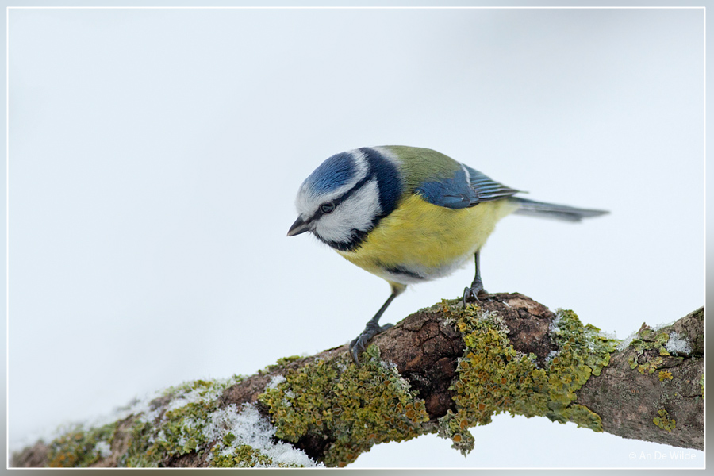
distance between the blue tit near (408,216) and the spot at pixel (690,359) ... 3.8in
the blue tit near (408,216) z distance from camera ... 8.8in
the spot at pixel (275,381) distance from viewpoint ... 9.0in
the spot at pixel (690,359) distance to camera ... 7.8in
nearer the camera, the spot at pixel (47,61) or the spot at pixel (458,216) ... the spot at pixel (458,216)
distance from the spot at pixel (47,61) to the spot at pixel (458,216) ... 7.1in
